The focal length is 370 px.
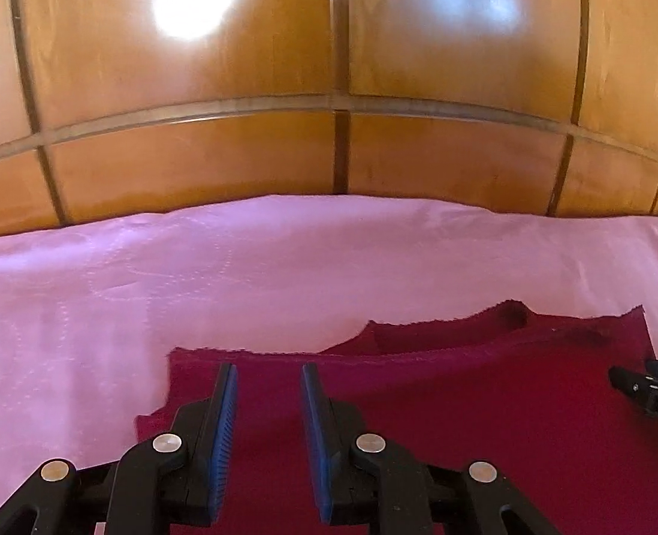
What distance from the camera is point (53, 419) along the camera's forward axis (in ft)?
0.583

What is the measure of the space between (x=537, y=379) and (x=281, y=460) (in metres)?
0.182

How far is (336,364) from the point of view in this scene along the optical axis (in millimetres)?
216

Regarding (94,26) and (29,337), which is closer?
(29,337)

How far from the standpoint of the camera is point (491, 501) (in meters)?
0.059

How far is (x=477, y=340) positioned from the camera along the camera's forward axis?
0.262m

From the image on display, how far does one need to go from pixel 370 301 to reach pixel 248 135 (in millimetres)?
235

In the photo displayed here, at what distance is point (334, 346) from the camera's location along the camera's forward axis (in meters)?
0.258

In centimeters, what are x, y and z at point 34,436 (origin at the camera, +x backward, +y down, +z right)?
(-16.4, 11.1, -18.7)

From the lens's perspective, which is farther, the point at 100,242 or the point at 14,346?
the point at 100,242

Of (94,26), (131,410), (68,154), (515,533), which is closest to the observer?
(515,533)

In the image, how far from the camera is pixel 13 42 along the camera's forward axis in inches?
9.60

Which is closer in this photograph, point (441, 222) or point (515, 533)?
point (515, 533)

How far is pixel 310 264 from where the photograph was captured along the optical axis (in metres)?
0.339

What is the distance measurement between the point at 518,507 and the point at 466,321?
232 millimetres

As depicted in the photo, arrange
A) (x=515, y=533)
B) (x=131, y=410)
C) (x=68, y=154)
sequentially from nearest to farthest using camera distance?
(x=515, y=533)
(x=131, y=410)
(x=68, y=154)

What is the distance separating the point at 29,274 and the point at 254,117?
0.997 feet

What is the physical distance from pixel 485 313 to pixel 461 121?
27.3 centimetres

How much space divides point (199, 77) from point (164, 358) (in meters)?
0.293

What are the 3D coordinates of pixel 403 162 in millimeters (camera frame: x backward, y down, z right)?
(-453, -133, 98)

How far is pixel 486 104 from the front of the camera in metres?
0.422

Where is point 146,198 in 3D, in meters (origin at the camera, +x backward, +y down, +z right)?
(-0.404, -0.087, -0.219)

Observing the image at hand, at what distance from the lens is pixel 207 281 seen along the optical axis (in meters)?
0.305
